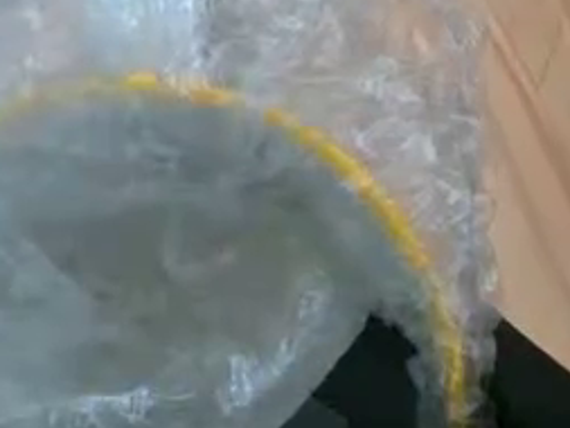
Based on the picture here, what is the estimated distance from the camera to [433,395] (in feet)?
0.261

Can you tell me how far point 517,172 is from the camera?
0.203 m

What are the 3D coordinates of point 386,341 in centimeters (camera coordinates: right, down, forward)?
(1.3, 1.6, 8.9)

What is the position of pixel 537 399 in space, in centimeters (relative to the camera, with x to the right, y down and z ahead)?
(2.5, 1.9, 7.1)

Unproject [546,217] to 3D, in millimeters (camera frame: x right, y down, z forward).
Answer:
(74, 1, 199)

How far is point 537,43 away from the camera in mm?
211

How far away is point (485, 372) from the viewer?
0.263ft

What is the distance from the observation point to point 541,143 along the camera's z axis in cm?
20.4

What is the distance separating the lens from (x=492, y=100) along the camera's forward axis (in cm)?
20.9

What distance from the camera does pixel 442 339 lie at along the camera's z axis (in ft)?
0.292

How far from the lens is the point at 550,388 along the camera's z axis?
74mm

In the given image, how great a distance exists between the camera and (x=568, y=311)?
192 millimetres
